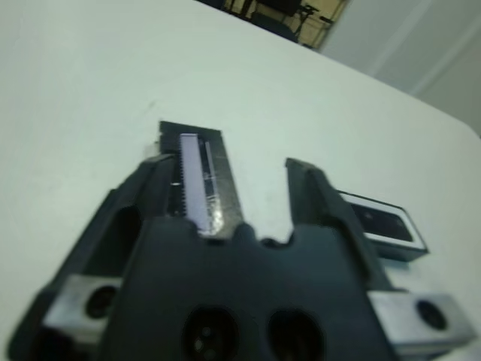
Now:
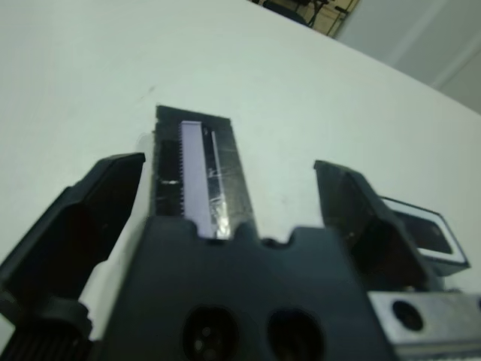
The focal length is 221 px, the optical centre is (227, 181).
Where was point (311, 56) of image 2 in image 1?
[294, 69]
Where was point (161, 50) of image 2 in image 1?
[159, 68]
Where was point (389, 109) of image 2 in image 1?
[365, 117]
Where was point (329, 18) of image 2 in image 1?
[314, 28]
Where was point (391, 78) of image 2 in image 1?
[369, 87]
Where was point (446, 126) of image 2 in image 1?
[419, 131]
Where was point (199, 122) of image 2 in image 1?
[195, 134]
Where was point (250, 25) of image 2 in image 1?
[238, 41]
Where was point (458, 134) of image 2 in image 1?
[430, 138]
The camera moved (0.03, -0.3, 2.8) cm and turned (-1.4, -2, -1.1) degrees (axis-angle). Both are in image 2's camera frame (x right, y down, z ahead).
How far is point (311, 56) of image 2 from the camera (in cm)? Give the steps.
Match in image 1: (294, 69)
Lens distortion: small
Without the rotation = (294, 69) rotated by (1.4, 2, 1.1) degrees = (306, 62)
Shift in y = 62 - 56 = 6 px, too small to triangulate
Estimated depth ≈ 39.8 cm
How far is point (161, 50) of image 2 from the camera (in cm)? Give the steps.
Match in image 1: (159, 68)
Lens distortion: small
Without the rotation = (159, 68) rotated by (1.4, 2, 1.1) degrees = (169, 61)
Shift in y = 61 - 50 = 11 px
Pixels from centre = 61 - 181 = -120 px
Depth = (focal length × move down - pixels from centre × move ahead) / shift = (221 × (-0.3) - (-120) × 2.8) / 11 = (-66.3 - (-336)) / 11 = 269.7 / 11 = 24.5 cm
